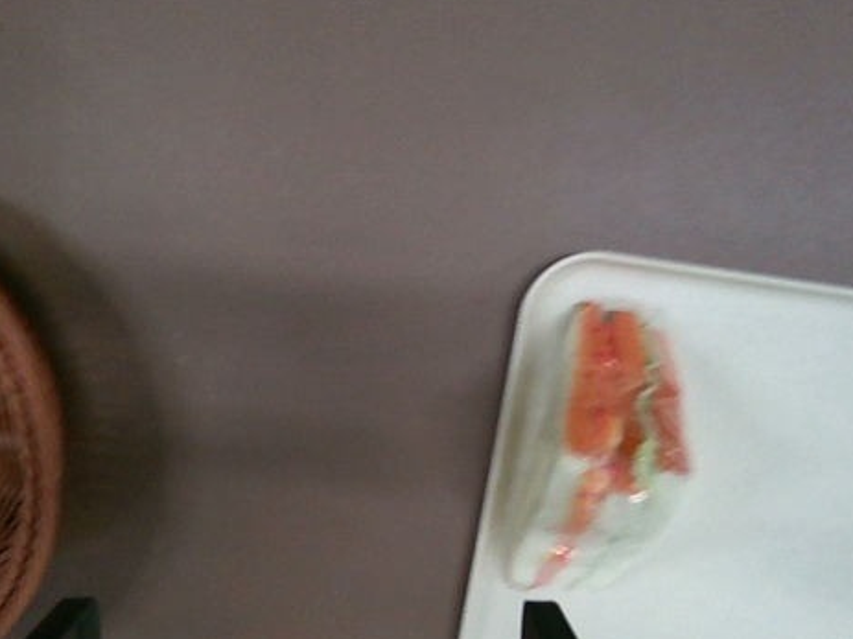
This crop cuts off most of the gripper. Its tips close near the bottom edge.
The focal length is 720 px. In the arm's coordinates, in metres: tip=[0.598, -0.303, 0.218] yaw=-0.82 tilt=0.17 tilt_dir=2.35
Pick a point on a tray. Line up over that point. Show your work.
Tray: at (793, 595)
Going straight down, the gripper lands at: (415, 409)
Offset right in the picture ≈ 0.191 m
Offset up in the picture ≈ -0.092 m
Picture right, in the arm's axes = (cos(yaw), sin(yaw)) = (cos(-0.82), sin(-0.82)) = (0.682, -0.731)
Picture up, in the arm's axes = (-sin(yaw), cos(yaw)) = (0.731, 0.682)
Move = offset right × picture right + offset up × picture up = 0.191 × (0.682, -0.731) + (-0.092) × (0.731, 0.682) = (0.063, -0.202) m
Goal = tip + move = (0.598, -0.303) + (0.063, -0.202) = (0.661, -0.505) m
Distance to move = √(0.063² + (-0.202)²) = 0.212 m
Lined up to begin with (within 0.02 m)? 0.212 ≥ 0.02, so no
